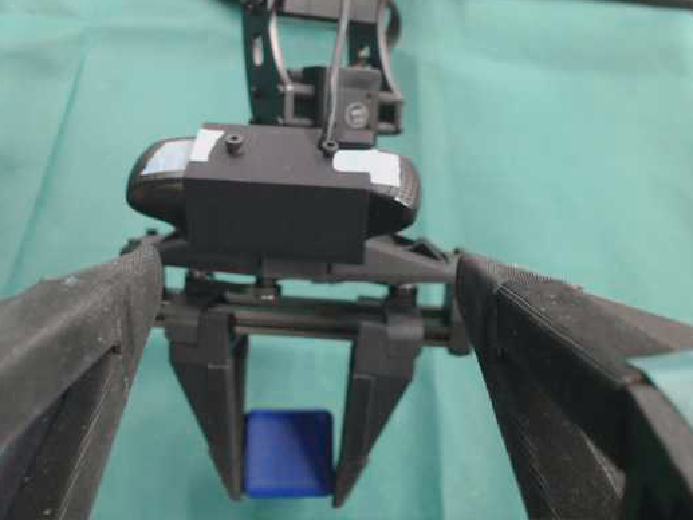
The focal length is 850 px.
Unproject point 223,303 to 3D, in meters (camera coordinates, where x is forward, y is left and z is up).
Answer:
(0.303, 0.044, -0.016)

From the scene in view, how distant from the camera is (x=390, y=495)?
0.422 meters

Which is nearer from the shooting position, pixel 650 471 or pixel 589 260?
pixel 650 471

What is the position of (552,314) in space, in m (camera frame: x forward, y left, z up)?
(0.124, -0.029, -0.008)

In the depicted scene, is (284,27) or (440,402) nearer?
(440,402)

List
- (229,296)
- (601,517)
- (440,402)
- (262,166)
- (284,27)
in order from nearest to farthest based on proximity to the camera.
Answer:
1. (601,517)
2. (262,166)
3. (229,296)
4. (440,402)
5. (284,27)

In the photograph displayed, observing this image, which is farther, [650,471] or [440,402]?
[440,402]

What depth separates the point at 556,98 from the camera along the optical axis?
0.614 m

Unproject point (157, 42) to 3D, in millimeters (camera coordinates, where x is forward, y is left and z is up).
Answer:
(596, 134, 155)

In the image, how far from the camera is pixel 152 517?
0.400 meters

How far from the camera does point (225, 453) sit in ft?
1.048

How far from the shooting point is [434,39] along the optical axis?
2.081 feet

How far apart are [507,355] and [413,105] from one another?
464 millimetres

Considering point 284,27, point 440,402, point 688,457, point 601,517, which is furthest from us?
point 284,27

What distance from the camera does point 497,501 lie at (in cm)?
42.8

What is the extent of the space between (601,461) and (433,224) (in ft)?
1.316

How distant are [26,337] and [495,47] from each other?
1.899ft

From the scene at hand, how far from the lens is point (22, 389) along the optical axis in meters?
0.097

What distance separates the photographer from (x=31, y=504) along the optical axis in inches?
4.79

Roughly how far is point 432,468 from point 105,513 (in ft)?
0.527

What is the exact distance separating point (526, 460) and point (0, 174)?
1.479ft

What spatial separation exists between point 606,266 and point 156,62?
1.073 feet

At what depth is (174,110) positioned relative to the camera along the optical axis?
0.559 meters
